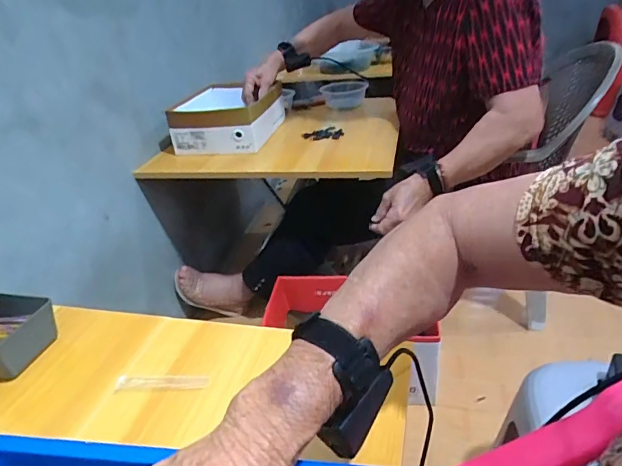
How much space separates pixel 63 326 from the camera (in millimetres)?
552

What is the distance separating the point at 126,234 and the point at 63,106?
1.020ft

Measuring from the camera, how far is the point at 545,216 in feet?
0.891

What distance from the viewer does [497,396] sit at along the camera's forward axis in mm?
988

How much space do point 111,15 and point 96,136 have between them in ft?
0.912

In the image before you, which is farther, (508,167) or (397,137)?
(397,137)

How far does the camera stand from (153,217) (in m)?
1.095

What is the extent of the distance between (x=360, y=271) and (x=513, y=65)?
0.639 metres

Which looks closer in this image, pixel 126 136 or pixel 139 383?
pixel 139 383

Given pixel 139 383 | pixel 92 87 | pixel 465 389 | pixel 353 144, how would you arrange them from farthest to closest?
pixel 353 144 → pixel 465 389 → pixel 92 87 → pixel 139 383

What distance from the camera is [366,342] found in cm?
30.3

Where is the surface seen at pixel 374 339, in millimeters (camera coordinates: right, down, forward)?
(45, 74, 308)

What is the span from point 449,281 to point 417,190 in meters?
0.527

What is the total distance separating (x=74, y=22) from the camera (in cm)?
83.6

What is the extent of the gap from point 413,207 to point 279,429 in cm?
62.8

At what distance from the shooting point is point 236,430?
273 mm

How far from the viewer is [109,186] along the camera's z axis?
3.049 feet

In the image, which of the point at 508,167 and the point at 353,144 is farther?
the point at 353,144

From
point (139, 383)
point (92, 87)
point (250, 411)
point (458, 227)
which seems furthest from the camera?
point (92, 87)

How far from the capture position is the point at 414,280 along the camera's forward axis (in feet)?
1.042

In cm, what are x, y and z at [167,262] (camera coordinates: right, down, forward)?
(-37.9, 7.9, 116.8)

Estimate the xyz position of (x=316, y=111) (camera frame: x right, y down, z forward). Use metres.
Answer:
(0.017, -0.363, 1.322)

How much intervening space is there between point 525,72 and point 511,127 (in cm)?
10.7
